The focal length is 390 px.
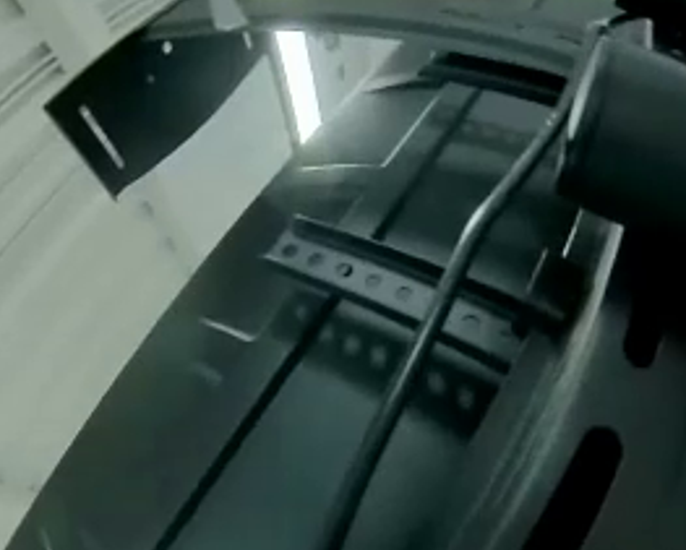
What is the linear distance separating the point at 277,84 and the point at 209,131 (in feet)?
1.115

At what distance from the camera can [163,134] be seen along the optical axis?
0.358 m

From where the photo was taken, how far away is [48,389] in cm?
132.4

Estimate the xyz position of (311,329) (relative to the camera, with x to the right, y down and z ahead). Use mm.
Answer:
(-16, 29, 212)

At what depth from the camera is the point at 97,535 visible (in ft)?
0.501

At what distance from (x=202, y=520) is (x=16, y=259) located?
4.735 ft

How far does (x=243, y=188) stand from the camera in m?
2.016

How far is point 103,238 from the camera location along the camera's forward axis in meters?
1.465

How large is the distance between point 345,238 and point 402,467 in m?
0.111

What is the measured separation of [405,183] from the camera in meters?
0.268

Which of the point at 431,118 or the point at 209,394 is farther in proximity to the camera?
the point at 431,118

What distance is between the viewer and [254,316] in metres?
0.230

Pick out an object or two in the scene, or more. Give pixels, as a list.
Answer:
- black cable (410, 358)

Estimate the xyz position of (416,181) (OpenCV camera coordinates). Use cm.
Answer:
(4.7, -6.1, 27.2)

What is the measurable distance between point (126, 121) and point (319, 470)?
32.5 cm

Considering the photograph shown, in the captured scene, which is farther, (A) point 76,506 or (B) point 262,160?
(B) point 262,160

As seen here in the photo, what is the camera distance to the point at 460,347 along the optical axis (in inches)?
6.16

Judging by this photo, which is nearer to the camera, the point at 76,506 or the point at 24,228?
the point at 76,506
